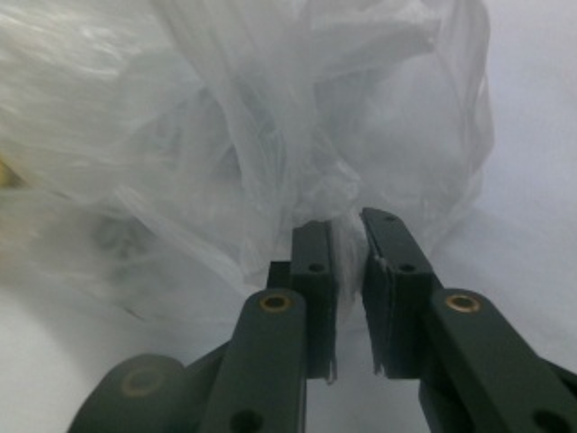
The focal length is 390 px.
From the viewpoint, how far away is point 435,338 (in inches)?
2.53

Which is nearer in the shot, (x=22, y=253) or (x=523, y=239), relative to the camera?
(x=523, y=239)

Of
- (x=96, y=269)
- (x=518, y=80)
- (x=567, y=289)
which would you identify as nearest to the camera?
(x=567, y=289)

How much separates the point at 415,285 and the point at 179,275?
108mm

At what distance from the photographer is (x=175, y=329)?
13.8cm

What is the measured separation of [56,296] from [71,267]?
1.3 cm

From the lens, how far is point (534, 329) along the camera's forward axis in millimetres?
128

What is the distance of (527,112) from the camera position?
0.603 feet

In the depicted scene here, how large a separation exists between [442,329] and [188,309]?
103mm

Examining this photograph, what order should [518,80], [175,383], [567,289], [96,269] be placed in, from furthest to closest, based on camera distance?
[518,80] > [96,269] > [567,289] > [175,383]

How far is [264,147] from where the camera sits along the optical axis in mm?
121

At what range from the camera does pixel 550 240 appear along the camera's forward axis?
14.5 cm

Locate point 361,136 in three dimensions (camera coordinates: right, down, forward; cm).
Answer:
(2.9, -3.2, 15.3)

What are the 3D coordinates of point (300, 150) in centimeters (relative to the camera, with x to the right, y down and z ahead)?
(0.4, -2.0, 11.9)

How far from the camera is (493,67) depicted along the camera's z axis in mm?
203

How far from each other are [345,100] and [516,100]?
10.0cm

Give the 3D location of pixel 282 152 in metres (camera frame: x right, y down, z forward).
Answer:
(-0.002, -0.019, 0.120)

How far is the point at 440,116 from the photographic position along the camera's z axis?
158 millimetres

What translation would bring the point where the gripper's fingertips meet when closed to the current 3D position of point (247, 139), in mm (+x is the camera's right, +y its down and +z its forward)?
(-27, -30, 11)

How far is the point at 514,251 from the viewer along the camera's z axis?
0.475ft

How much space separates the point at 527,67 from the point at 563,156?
0.205 ft

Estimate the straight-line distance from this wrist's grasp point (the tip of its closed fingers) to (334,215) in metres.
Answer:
0.010

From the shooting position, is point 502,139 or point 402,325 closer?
point 402,325

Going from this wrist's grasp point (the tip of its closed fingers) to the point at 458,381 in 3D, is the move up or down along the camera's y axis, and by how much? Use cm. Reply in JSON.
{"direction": "down", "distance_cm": 1.8}

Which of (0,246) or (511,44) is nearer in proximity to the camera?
(0,246)

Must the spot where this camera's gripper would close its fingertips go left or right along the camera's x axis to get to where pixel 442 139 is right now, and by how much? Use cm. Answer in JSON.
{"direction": "right", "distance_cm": 4.8}

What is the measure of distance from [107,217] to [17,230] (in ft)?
0.131
